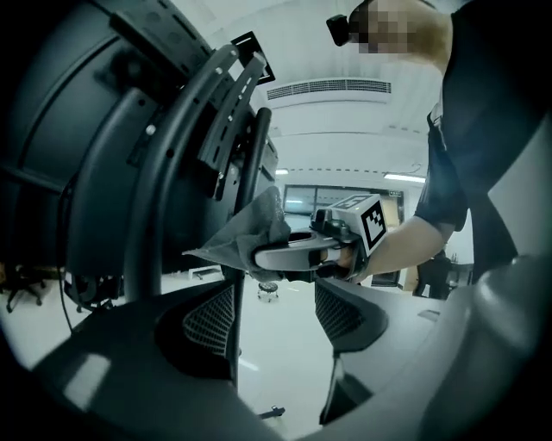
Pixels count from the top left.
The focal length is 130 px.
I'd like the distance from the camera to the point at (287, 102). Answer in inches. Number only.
48.4
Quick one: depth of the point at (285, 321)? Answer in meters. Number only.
1.464
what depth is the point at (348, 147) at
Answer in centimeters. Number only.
217.5
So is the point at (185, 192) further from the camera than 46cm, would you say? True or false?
False
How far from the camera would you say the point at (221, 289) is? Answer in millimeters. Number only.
72
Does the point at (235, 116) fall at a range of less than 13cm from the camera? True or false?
False
